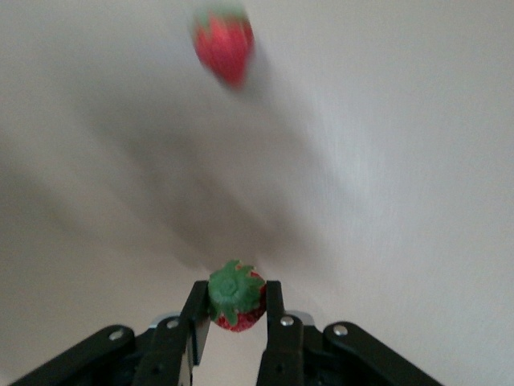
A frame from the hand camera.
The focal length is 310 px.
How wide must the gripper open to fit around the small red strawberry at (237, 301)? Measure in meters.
about 0.025 meters
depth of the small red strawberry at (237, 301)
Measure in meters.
about 0.138 meters
